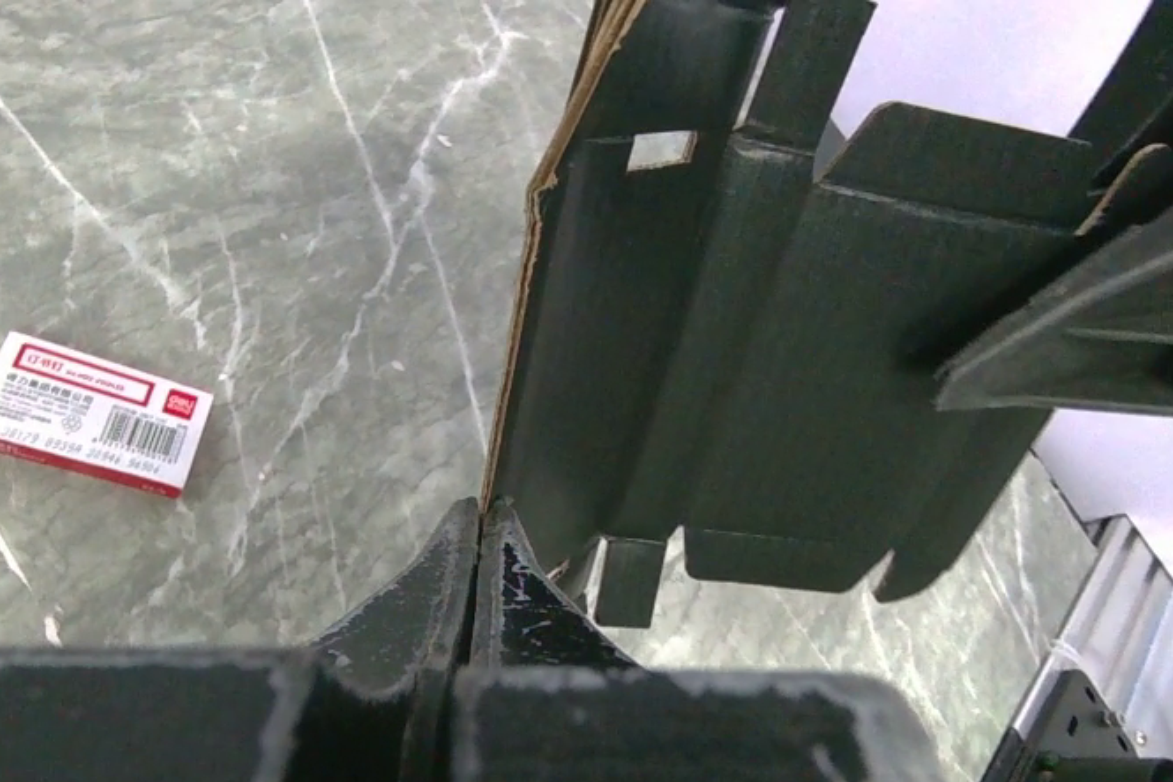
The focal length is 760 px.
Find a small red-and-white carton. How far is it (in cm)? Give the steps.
Location: (76, 413)
Opposite edges: (70, 469), (104, 361)
Apparent size = sqrt((104 - 70)^2 + (469 - 361)^2) = 113 px
Real size ≈ 4.0 cm
Depth = focal length * real size / apparent size = 760 * 4.0 / 113 = 26.9 cm
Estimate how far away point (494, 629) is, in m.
0.085
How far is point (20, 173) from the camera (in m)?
0.290
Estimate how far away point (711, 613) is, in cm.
37.2
